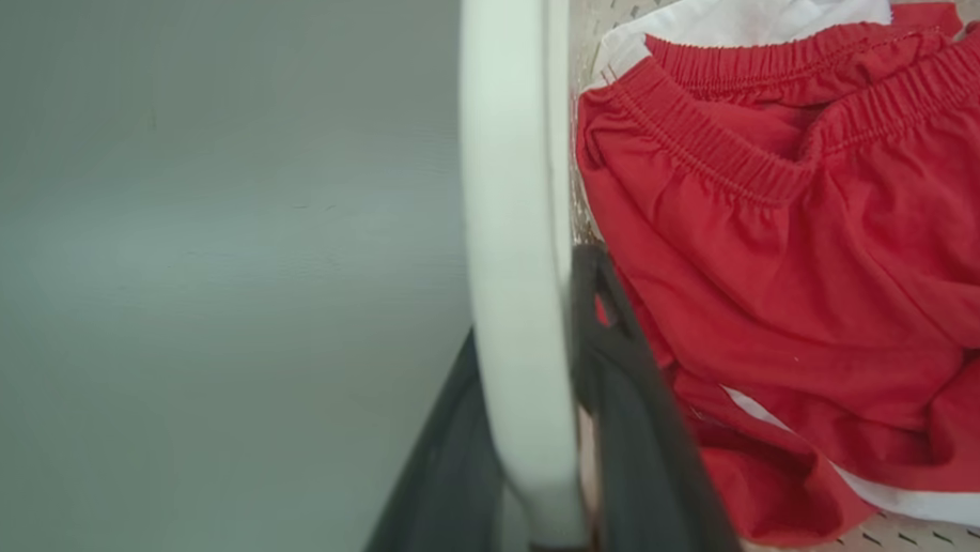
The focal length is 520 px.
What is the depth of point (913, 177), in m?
0.15
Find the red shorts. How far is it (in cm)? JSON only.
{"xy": [882, 242], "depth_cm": 14.9}
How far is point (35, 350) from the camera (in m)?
0.34
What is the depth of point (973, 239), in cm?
14.8
